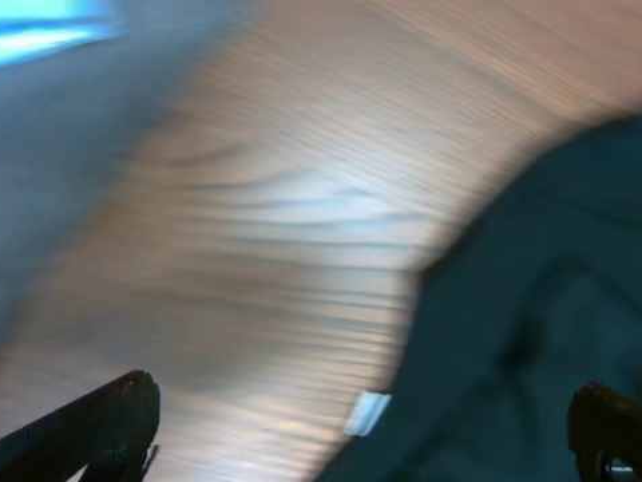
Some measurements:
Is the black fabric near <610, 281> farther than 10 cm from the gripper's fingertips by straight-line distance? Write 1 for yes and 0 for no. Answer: 1
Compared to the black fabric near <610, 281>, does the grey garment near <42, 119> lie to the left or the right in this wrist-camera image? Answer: left
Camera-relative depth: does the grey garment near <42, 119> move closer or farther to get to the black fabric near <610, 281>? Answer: farther
